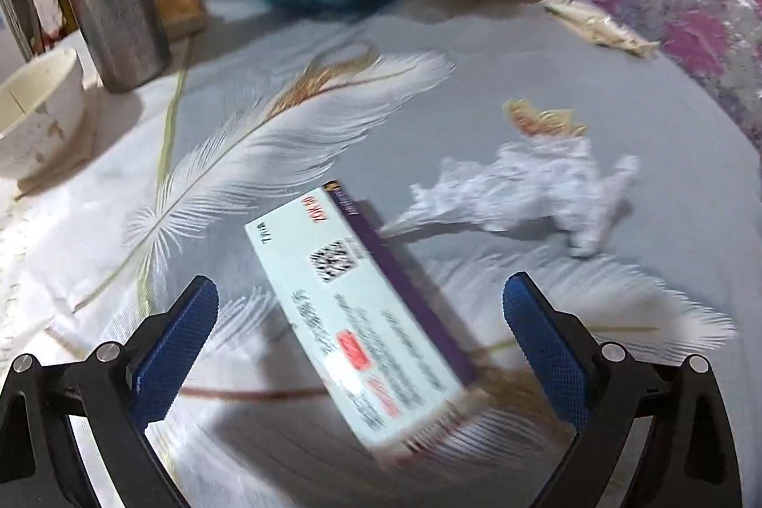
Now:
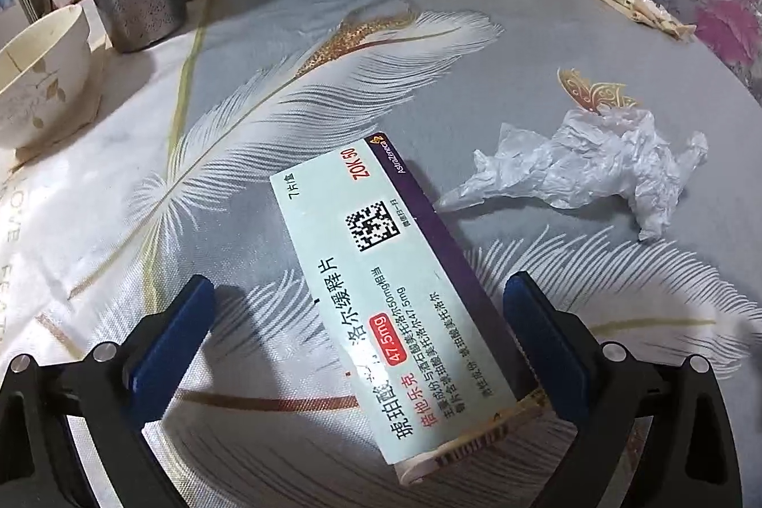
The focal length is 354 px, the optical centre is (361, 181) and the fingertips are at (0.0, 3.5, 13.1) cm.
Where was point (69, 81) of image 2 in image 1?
[68, 121]
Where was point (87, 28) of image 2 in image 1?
[80, 70]
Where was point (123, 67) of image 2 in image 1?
[114, 106]
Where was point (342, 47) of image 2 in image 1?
[304, 93]
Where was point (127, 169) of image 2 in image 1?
[122, 201]
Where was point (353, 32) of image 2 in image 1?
[315, 78]
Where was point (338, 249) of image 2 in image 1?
[306, 282]
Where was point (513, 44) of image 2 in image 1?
[466, 79]
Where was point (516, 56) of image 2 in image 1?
[467, 90]
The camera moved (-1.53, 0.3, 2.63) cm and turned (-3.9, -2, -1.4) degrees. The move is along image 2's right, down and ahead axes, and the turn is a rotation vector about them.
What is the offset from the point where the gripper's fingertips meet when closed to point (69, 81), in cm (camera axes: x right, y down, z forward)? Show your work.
Same point in image 1: (68, 121)
Lens distortion: too large to triangulate
Depth: about 15.6 cm
Right of the camera: about -18.0 cm
Down from the camera: about -6.2 cm
Offset = (right, down, depth) - fingertips = (-18.0, -6.2, 15.6) - (0.0, 3.5, 13.1) = (-18.0, -9.7, 2.5) cm
Between the fingers? no
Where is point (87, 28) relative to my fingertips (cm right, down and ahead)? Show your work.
Same point in image 1: (80, 70)
Lens distortion: too large to triangulate
Depth: about 16.2 cm
Right of the camera: about -17.9 cm
Down from the camera: about -10.0 cm
Offset = (right, down, depth) - fingertips = (-17.9, -10.0, 16.2) - (0.0, 3.5, 13.1) = (-17.9, -13.5, 3.1) cm
Between the fingers? no
